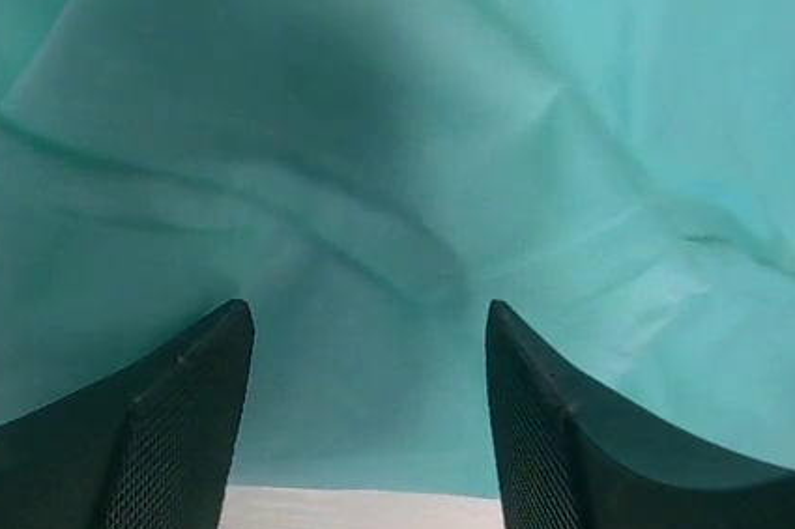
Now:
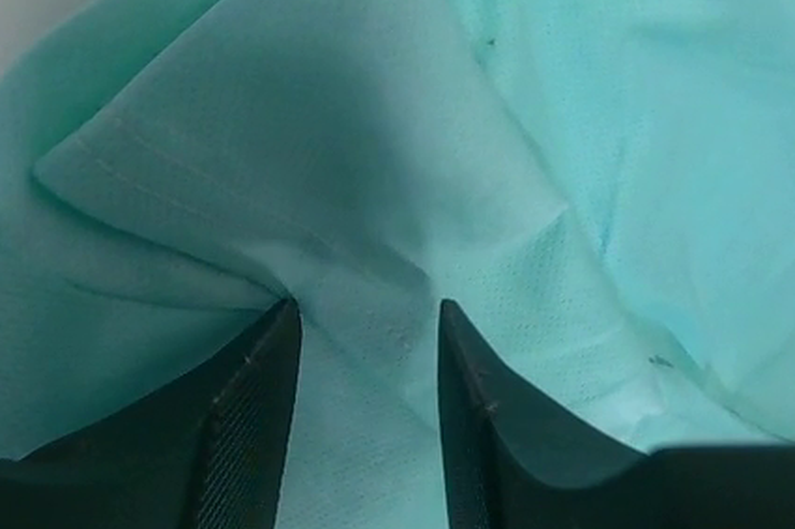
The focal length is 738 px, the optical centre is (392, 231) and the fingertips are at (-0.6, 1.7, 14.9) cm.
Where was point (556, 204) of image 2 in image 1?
[547, 88]
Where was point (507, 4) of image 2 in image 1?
out of view
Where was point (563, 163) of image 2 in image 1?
[562, 48]
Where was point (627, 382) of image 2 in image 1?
[659, 261]
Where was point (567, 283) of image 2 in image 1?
[575, 166]
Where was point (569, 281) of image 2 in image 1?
[577, 164]
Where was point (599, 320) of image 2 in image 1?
[615, 200]
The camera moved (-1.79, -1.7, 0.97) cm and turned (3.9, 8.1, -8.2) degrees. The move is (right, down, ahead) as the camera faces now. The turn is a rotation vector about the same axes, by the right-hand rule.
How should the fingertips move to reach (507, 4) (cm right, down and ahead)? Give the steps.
Same point in image 1: out of view, so can't triangulate
Depth by eye ~ 15.0 cm
Right of the camera = (x - centre x) * depth / focal length = (507 - 392) * 15.0 / 738 = 2.3 cm
Down from the camera = (y - centre y) * depth / focal length = (4 - 231) * 15.0 / 738 = -4.6 cm
Offset = (right, down, depth) - fingertips = (2.3, -4.6, 15.0) - (-0.6, 1.7, 14.9) = (2.9, -6.3, 0.1) cm
Would closing now pinch that exact spot? no
